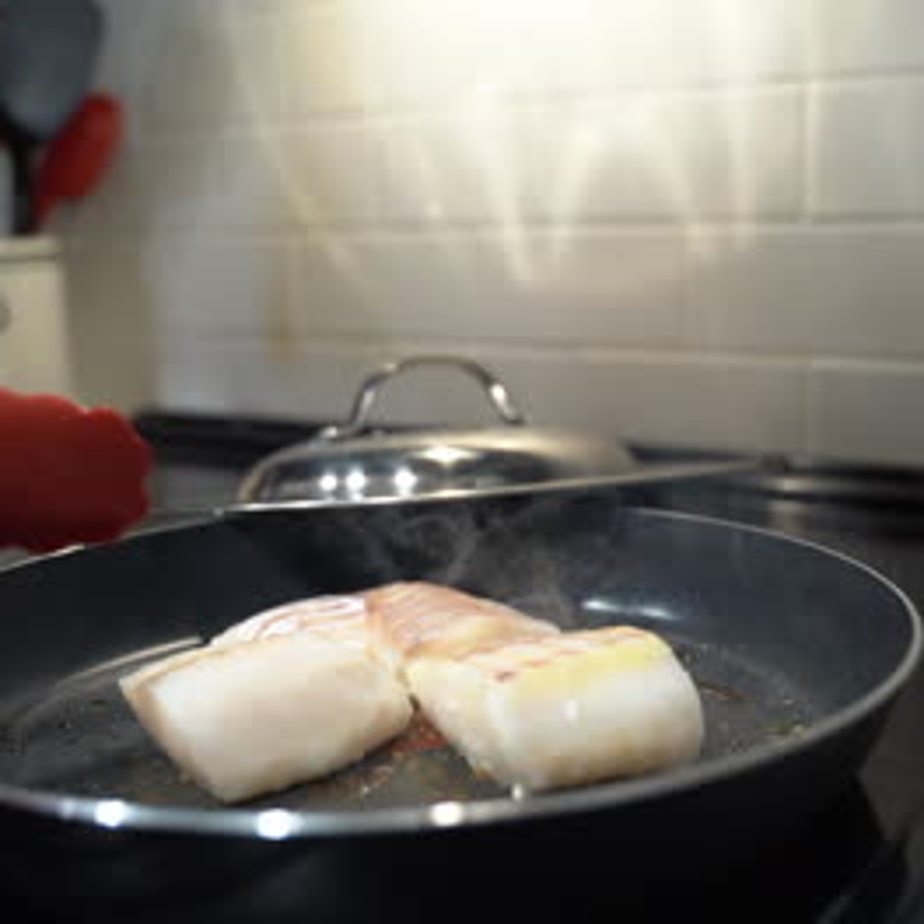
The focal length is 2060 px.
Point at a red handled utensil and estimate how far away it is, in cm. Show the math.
Position in the image: (78, 155)
Endpoints: (36, 225), (117, 99)
Span in the image = sqrt((117 - 36)**2 + (225 - 99)**2) = 150 px
Real span ~ 9.0 cm
Depth = focal length * real span / span in the image = 2060 * 9.0 / 150 = 123.6 cm
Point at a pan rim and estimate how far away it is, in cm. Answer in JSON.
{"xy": [407, 813], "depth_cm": 56.7}
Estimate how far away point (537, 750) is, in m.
0.655
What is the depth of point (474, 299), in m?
1.153
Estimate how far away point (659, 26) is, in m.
1.051
